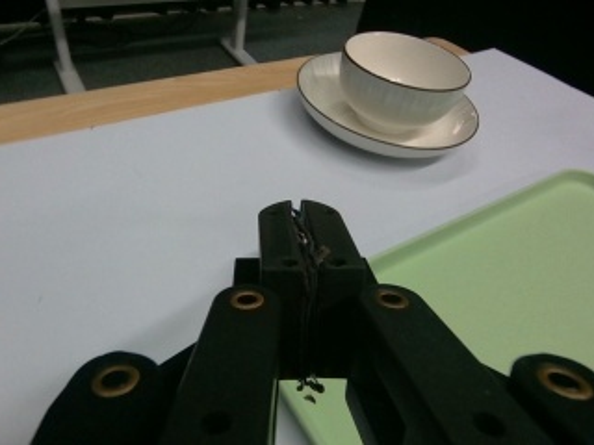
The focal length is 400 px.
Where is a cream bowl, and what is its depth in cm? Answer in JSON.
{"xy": [379, 88], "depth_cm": 33.3}
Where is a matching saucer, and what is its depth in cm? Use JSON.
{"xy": [424, 136], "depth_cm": 38.5}
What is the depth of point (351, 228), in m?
0.31
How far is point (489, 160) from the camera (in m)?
0.40
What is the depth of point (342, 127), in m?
0.35
